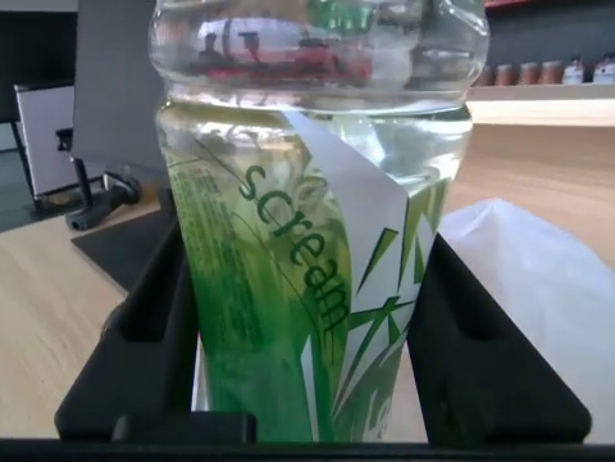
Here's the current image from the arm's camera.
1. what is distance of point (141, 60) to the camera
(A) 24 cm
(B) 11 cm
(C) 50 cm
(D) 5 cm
(C)
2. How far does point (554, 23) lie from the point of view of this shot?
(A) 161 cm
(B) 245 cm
(A)
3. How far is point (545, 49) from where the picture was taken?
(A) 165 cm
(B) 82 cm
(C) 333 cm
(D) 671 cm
(A)
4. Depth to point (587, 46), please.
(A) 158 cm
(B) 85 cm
(A)
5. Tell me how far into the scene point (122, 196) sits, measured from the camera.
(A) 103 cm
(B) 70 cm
(B)
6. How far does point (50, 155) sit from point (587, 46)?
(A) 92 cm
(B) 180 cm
(B)
